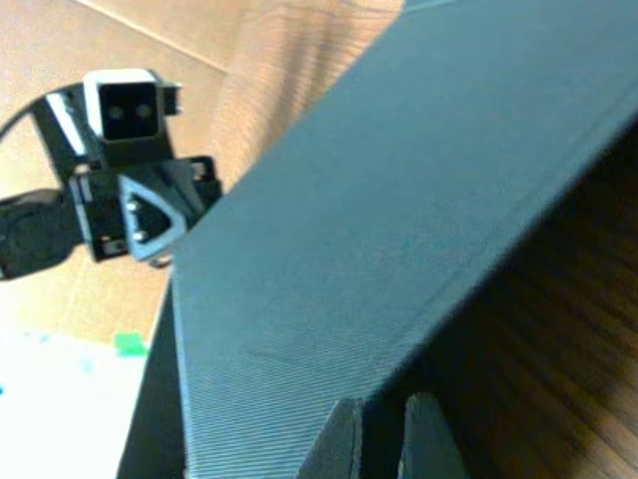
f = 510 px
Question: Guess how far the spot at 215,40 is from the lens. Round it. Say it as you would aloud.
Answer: ninety-three centimetres

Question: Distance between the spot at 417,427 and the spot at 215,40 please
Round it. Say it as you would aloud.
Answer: ninety-five centimetres

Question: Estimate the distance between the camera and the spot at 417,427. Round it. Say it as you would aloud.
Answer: eight centimetres

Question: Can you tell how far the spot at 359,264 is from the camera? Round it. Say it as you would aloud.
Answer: fourteen centimetres

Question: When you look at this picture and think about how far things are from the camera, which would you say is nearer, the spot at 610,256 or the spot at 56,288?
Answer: the spot at 610,256

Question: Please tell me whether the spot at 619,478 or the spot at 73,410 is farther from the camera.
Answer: the spot at 73,410

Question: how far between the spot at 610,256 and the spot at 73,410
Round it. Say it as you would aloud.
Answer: one hundred twenty-three centimetres

